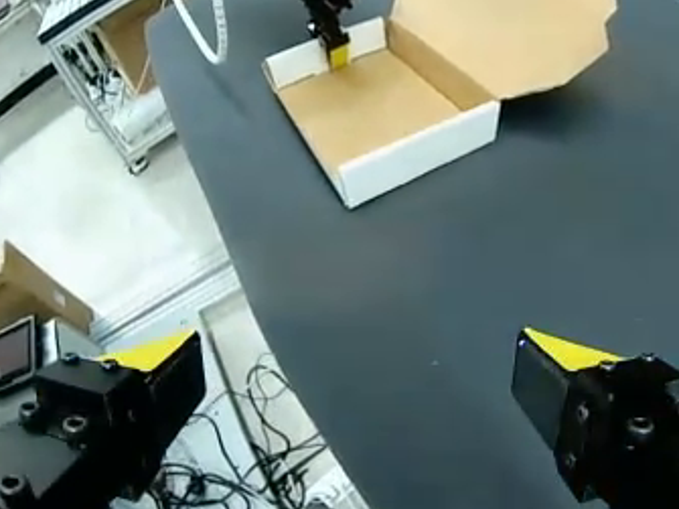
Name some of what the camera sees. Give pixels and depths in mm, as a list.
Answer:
- box (390, 120): 377 mm

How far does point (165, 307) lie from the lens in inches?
48.58

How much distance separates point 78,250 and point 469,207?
1.70 meters

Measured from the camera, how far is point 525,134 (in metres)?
0.33

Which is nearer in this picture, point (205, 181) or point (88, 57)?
point (205, 181)

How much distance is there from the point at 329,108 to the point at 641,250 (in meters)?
0.31

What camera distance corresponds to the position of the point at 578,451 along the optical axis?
3.03 inches

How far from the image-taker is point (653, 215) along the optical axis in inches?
10.29

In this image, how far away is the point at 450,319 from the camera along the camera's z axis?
26.7 cm

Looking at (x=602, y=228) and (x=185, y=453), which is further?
(x=185, y=453)

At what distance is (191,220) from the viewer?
57.41 inches

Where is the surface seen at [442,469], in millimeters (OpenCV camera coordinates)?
(57, 126, 220)

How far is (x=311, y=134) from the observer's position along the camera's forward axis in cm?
38.5

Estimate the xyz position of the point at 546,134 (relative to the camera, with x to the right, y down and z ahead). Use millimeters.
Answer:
(178, -99, 326)

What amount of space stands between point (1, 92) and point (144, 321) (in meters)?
2.92

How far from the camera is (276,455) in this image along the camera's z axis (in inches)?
37.32

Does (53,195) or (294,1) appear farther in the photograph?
(53,195)

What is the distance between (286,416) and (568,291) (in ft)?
2.92
